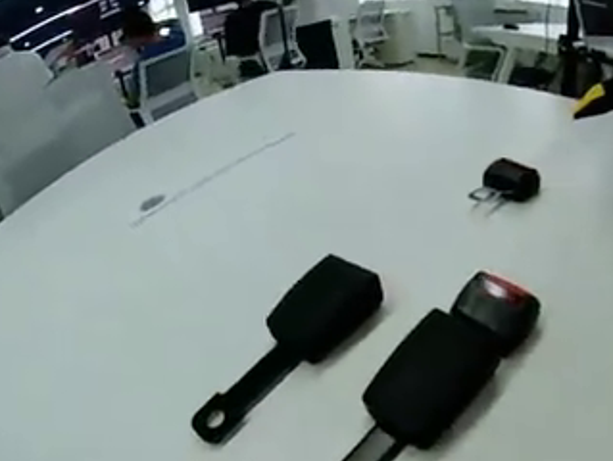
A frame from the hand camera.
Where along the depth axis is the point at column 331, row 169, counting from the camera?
19 in
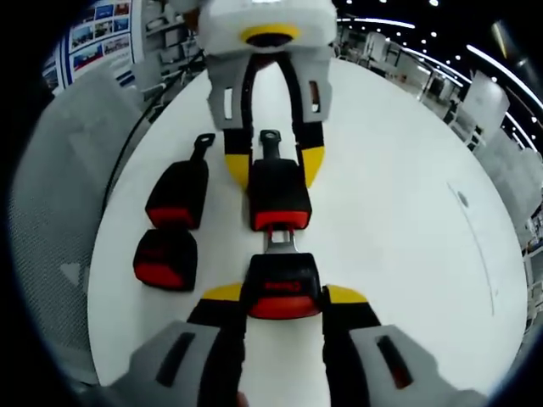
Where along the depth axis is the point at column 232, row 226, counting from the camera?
6 in
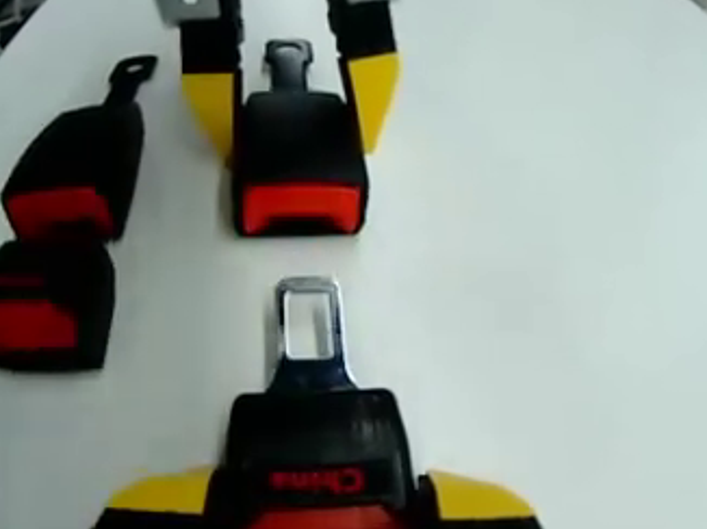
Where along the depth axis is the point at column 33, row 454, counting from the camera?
5 in
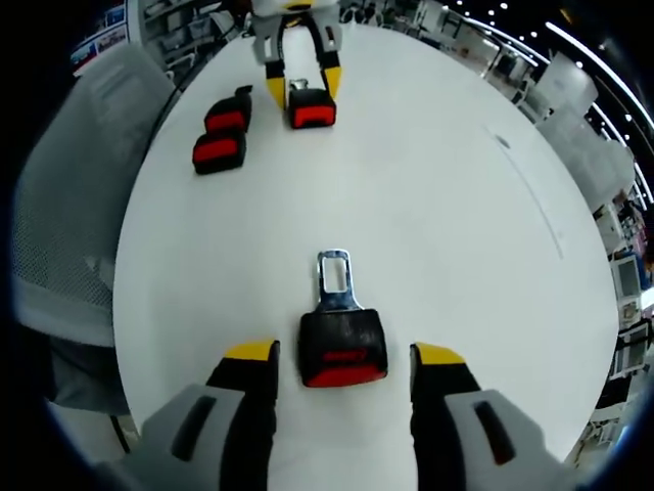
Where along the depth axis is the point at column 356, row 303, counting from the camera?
6 in
